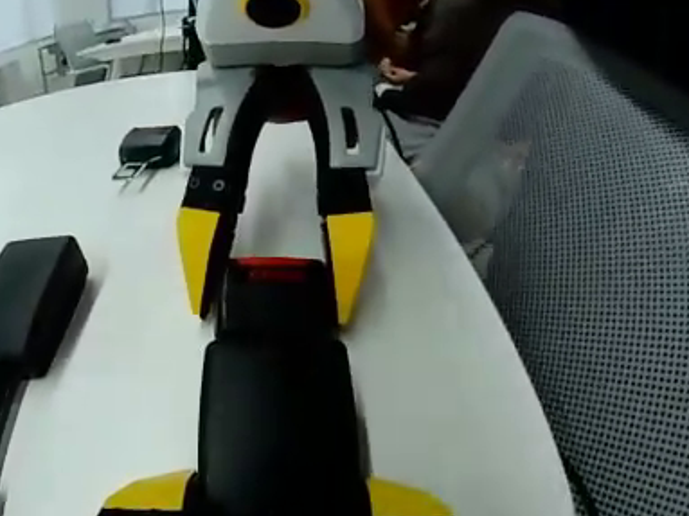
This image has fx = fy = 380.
Question: Say how far the surface at (45, 479) is from the surface at (33, 365).
Answer: 5.1 cm

Question: the camera and the surface at (35, 333) more than 5.3 cm apart? True or false?
Answer: true

Question: Find the real distance, not the image one, between the surface at (35, 333) and the surface at (490, 369).
Answer: 20.7 cm

Question: How far is the surface at (490, 369) from where the picture was taken?
Answer: 16.7 cm

Question: If I'm looking through this camera, how far away is the surface at (270, 193)?
Answer: 26.5 cm

Question: Tell me the distance from the viewpoint to the surface at (412, 473).
Answer: 12.3 cm

Question: How far is the surface at (412, 473) located from the surface at (85, 437)?
Answer: 12.6 cm

